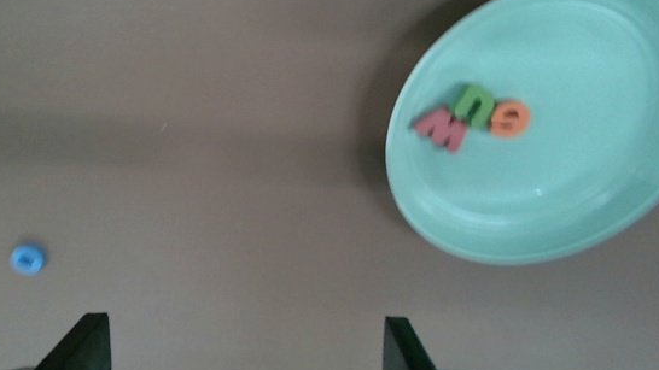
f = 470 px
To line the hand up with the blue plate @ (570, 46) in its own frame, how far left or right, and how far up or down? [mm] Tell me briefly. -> Move 191 mm right and 113 mm up.
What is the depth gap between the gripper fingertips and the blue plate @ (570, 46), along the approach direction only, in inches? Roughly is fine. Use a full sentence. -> The gripper's remaining advance to be level with the blue plate @ (570, 46) is 5 in.
